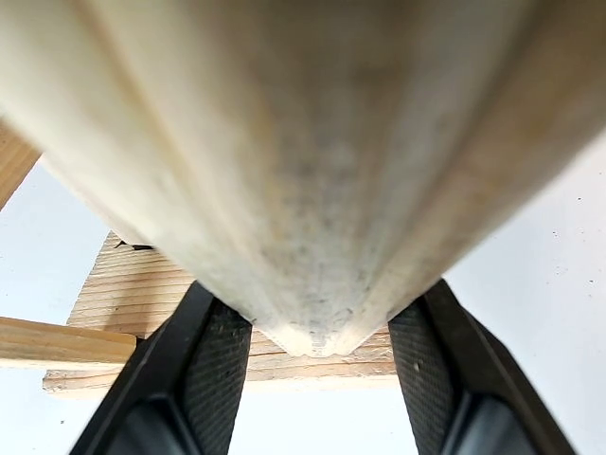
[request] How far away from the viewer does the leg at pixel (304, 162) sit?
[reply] 0.04 m.
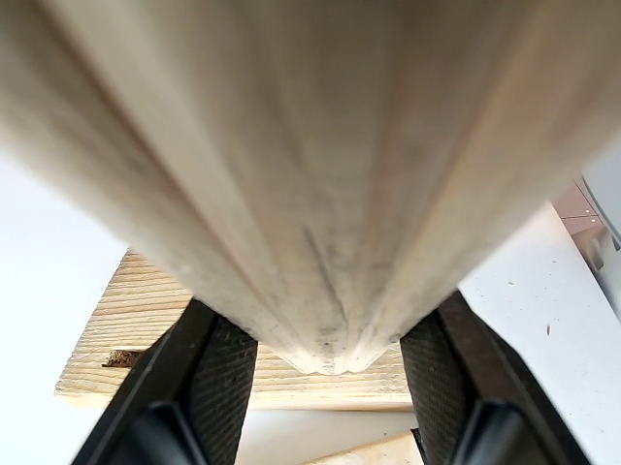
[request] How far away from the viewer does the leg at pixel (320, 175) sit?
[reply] 0.04 m.
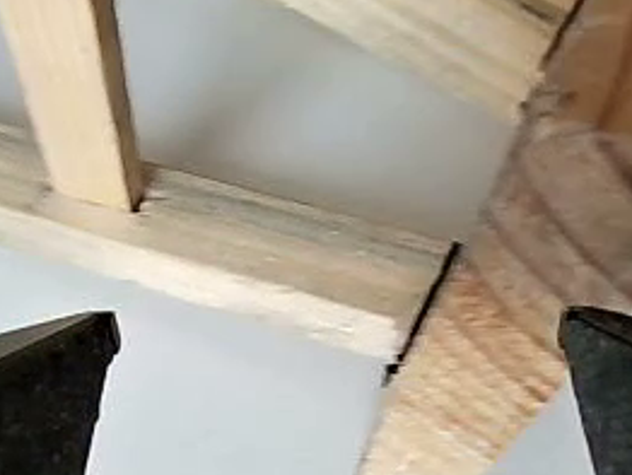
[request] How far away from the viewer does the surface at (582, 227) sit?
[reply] 0.10 m.
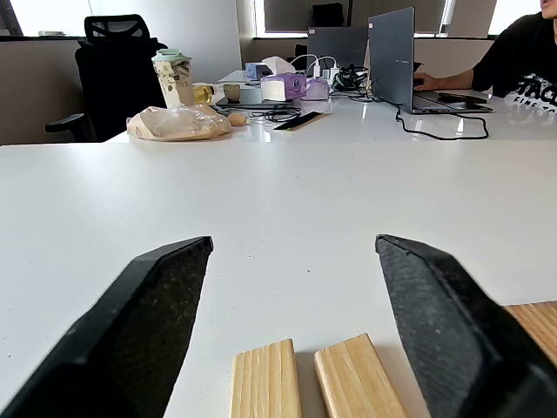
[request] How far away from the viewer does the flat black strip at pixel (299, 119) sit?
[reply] 0.66 m.
